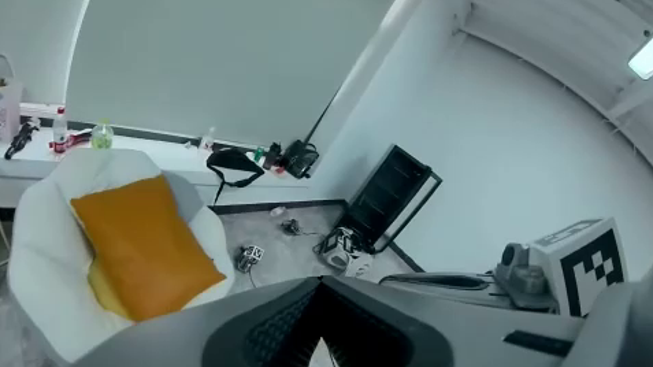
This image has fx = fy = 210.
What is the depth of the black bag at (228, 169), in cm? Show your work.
Real size ~ 26.7 cm
Opposite edges: (218, 150), (238, 186)
Apparent size = sqrt((238 - 218)**2 + (186 - 150)**2) = 41 px
Depth = focal length * real size / apparent size = 210 * 26.7 / 41 = 136.8 cm
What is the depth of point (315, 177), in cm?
195.8
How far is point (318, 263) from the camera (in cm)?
157.6
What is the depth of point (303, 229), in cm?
185.5
